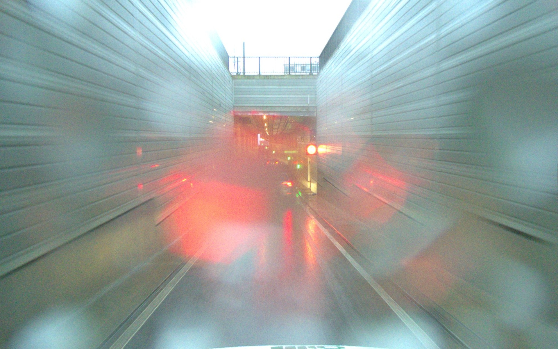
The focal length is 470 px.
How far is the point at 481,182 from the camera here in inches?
245

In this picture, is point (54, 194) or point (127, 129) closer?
point (54, 194)

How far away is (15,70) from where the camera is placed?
150 inches

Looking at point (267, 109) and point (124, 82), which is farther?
point (267, 109)

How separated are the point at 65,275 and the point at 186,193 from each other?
6.78m

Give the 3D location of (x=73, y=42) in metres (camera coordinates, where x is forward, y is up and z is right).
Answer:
(4.93, 1.30, -2.21)

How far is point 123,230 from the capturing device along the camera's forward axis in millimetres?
6478

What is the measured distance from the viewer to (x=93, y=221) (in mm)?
5459

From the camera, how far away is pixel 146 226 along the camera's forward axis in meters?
7.97

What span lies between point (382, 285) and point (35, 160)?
4.67 meters

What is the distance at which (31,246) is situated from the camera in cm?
401

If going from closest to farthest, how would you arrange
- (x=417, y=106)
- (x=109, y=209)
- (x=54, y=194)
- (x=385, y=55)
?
(x=54, y=194) < (x=109, y=209) < (x=417, y=106) < (x=385, y=55)

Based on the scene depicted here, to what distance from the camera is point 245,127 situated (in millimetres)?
37586

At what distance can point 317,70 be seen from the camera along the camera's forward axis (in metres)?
27.4

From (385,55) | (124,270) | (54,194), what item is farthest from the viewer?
(385,55)

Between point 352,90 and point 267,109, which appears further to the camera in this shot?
point 267,109

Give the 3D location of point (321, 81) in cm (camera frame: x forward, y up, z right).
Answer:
(2475, 455, 203)

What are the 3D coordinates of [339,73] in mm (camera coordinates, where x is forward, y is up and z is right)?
(18545, 3709, 2212)

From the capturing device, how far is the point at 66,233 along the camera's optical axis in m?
4.70

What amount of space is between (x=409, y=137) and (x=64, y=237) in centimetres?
675

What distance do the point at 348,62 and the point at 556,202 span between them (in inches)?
488

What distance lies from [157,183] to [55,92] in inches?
167

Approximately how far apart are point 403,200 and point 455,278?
9.93ft
